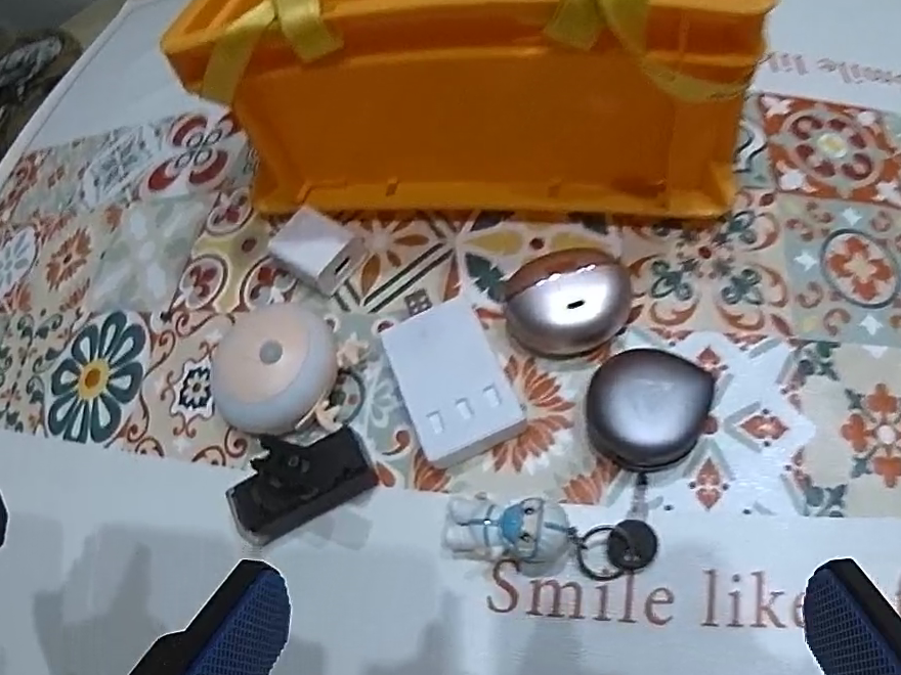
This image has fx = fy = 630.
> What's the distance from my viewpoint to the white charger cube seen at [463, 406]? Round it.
About 0.29 meters.
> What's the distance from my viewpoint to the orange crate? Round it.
About 0.28 meters.
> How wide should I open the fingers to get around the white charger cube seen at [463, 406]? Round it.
About 0.05 meters.
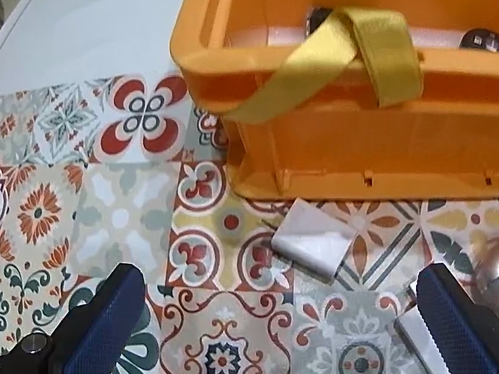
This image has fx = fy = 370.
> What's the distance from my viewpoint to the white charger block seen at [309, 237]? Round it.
About 0.23 meters.
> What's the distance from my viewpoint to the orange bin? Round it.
About 0.21 meters.
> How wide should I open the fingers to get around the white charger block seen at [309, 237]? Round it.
About 0.05 meters.
